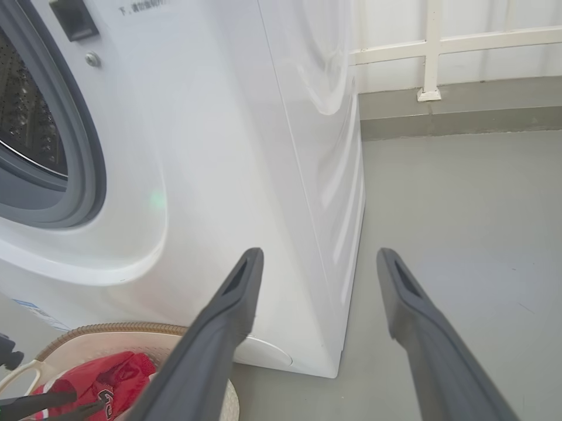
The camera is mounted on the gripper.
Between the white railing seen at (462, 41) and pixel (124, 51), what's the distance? Estimated: 847 millimeters.
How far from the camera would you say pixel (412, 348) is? Roughly 70 millimeters from the viewpoint.
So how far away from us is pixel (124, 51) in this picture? That's 146 millimeters.
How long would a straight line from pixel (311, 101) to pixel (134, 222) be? 196 millimeters
